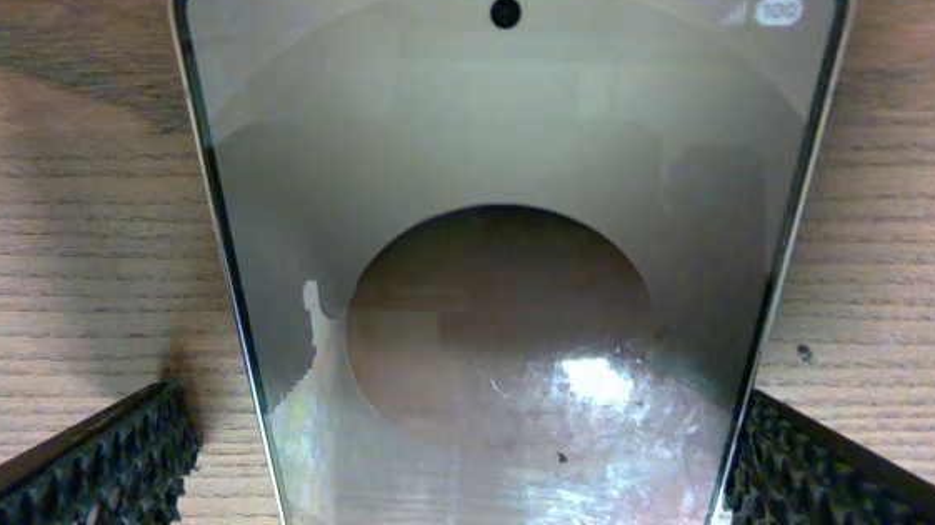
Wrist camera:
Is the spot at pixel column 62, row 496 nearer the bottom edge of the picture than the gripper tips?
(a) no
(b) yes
b

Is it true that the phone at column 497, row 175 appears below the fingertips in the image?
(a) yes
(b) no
b

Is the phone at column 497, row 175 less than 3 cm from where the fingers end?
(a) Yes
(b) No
b

